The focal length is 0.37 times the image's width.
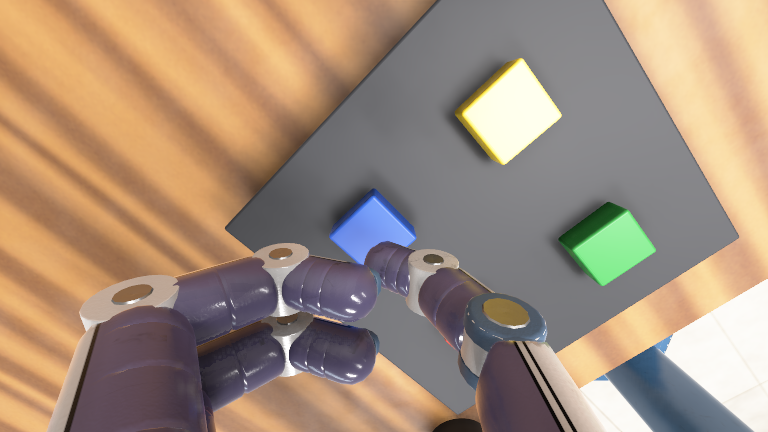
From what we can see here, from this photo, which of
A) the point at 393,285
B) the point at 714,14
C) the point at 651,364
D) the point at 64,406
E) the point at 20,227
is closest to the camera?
the point at 64,406

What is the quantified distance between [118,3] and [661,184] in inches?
13.78

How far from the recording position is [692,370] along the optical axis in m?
1.31

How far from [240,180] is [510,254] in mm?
199

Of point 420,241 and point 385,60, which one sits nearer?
point 385,60

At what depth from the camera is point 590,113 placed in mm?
168

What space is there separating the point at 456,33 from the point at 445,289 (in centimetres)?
13.3

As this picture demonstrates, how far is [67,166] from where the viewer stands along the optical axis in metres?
0.22

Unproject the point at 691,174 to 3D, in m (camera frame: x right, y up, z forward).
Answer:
(0.187, 0.025, 0.181)

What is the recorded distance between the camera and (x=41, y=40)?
18.9cm

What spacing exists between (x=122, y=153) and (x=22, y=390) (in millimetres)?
285

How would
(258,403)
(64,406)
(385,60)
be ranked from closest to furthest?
1. (64,406)
2. (385,60)
3. (258,403)

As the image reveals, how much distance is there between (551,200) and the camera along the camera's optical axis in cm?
18.6

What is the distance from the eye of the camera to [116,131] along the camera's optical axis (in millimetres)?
209

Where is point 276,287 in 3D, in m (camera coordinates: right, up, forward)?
(-0.030, -0.020, 0.082)

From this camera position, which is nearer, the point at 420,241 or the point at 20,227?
the point at 420,241

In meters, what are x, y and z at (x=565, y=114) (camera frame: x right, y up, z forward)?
(0.102, 0.057, 0.168)

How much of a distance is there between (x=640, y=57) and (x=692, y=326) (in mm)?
1600

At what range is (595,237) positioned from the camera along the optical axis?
0.583ft

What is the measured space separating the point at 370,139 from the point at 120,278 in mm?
246

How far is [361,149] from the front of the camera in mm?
174

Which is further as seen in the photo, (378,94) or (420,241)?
(420,241)

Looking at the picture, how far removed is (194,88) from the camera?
0.20 m
